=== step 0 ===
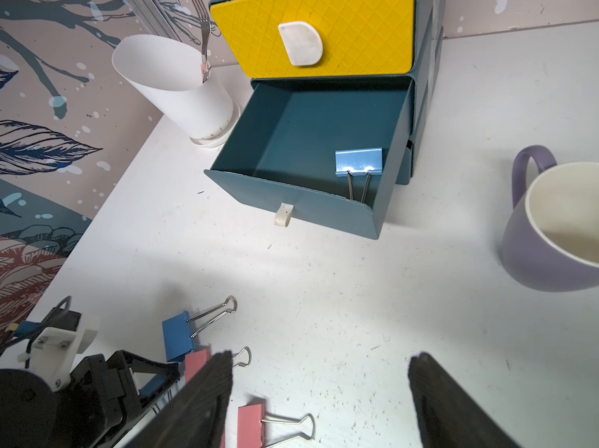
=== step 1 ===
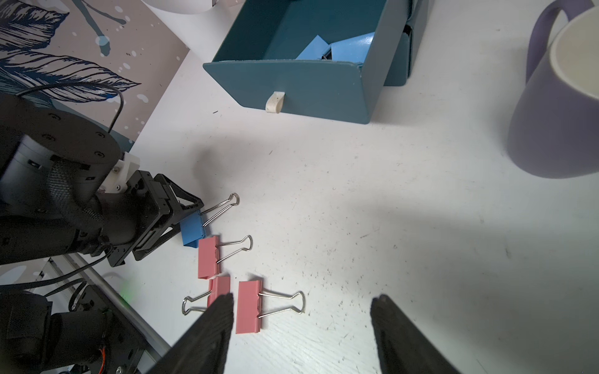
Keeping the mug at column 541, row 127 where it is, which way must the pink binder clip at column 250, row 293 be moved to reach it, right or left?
right

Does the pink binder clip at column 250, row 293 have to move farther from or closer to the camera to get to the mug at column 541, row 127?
closer

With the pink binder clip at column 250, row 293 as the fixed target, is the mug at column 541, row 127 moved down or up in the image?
down

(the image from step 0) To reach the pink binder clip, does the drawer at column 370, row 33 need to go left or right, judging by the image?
left

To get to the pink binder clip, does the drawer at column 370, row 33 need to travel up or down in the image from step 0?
down

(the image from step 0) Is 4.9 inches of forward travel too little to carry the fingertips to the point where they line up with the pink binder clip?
nope

